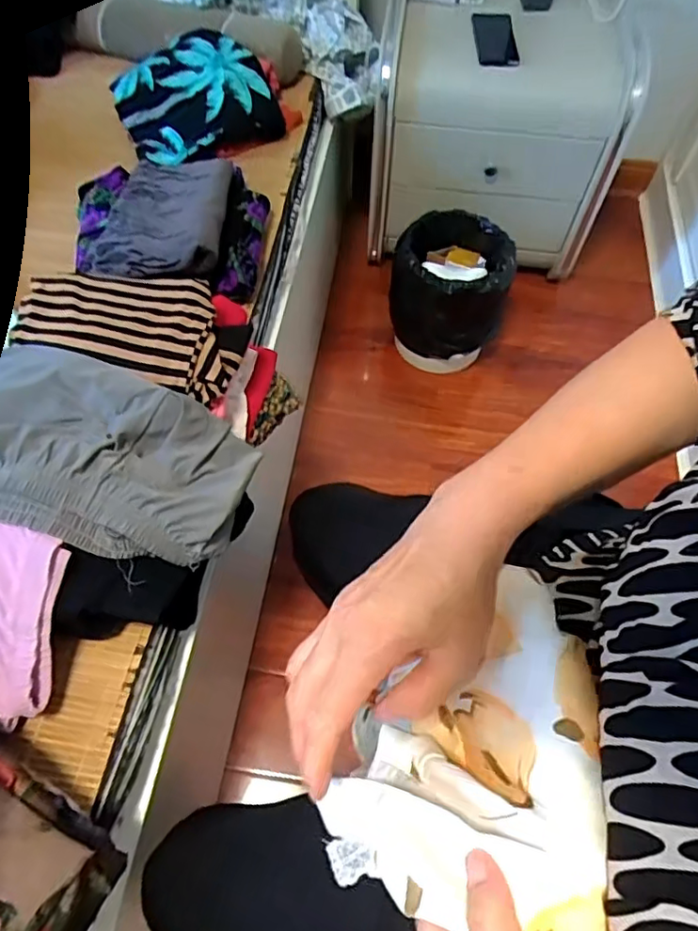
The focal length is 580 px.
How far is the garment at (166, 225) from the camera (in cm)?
80.7
